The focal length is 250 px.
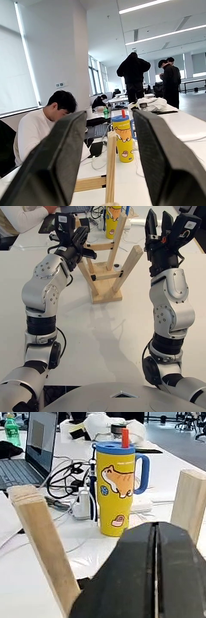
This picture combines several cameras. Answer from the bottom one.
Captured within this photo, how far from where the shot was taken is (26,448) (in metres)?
1.12

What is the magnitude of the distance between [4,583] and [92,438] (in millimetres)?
1268

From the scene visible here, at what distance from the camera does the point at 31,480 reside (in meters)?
0.92

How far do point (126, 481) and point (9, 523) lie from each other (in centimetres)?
26.3

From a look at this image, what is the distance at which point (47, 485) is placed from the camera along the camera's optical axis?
0.86 meters

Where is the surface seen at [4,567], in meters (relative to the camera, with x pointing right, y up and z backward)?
(-0.175, -0.097, -0.515)

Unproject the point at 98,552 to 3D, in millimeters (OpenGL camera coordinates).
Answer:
(-8, -79, -548)

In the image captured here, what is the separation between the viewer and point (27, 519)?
11.9cm

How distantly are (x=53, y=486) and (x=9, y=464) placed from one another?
1.031 feet

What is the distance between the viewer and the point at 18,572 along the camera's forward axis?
49.8 cm

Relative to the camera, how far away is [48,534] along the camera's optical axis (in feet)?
0.41

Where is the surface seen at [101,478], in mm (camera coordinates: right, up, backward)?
(-3, 77, -546)

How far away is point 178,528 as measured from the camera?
8.5 centimetres

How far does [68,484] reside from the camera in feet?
2.87

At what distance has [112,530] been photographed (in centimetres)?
59.4
